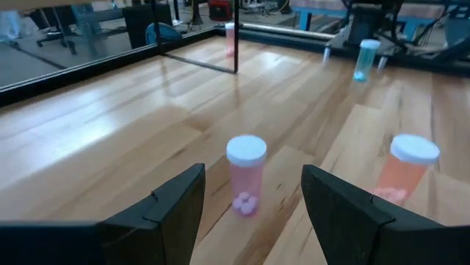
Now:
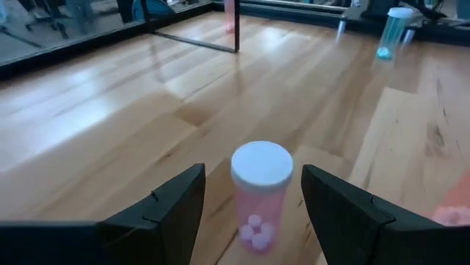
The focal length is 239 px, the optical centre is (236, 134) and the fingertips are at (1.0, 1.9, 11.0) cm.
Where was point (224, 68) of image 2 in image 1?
[225, 86]
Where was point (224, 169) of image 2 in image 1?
[222, 163]
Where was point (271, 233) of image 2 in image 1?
[255, 201]
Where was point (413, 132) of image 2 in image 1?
[372, 138]
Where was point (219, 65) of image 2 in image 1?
[220, 83]
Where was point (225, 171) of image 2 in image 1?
[222, 165]
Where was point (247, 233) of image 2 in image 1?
[238, 203]
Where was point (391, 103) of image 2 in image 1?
[358, 116]
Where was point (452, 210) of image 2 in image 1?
[386, 191]
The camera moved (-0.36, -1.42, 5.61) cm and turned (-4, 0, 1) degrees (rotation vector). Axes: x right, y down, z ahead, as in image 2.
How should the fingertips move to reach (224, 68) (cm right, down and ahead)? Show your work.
Match in image 1: (225, 86)
Lens distortion: small
Without the rotation = (225, 86) rotated by (4, 0, -1) degrees = (224, 69)
Disparity in y = 69 - 68 = 1 px, too small to triangulate
Depth ≈ 31.6 cm
Right of the camera = (x - centre x) · depth / focal length = (224 - 236) · 31.6 / 239 = -1.6 cm
Down from the camera = (y - centre y) · depth / focal length = (68 - 134) · 31.6 / 239 = -8.7 cm
From the fingertips = (right, down, depth) - fingertips = (-1.6, -8.7, 31.6) - (1.0, 1.9, 11.0) = (-2.6, -10.6, 20.6) cm
Is that point where the fingertips would close? no
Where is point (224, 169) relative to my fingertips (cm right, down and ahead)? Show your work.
Match in image 1: (222, 163)
Lens distortion: small
Without the rotation = (222, 163) rotated by (4, 0, -1) degrees = (222, 146)
Disparity in y = 146 - 169 = -23 px
Pixels from centre = 146 - 134 = 12 px
Depth = (focal length · move down - pixels from centre · move ahead) / disparity = (239 · (-1.42) - 12 · 5.61) / (-23) = (-339.38 - 67.32) / (-23) = -406.7 / (-23) = 17.7 cm
Right of the camera = (x - centre x) · depth / focal length = (224 - 236) · 17.7 / 239 = -0.9 cm
Down from the camera = (y - centre y) · depth / focal length = (169 - 134) · 17.7 / 239 = 2.6 cm
From the fingertips = (right, down, depth) - fingertips = (-0.9, 2.6, 17.7) - (1.0, 1.9, 11.0) = (-1.9, 0.7, 6.7) cm
Is that point where the fingertips would close? no
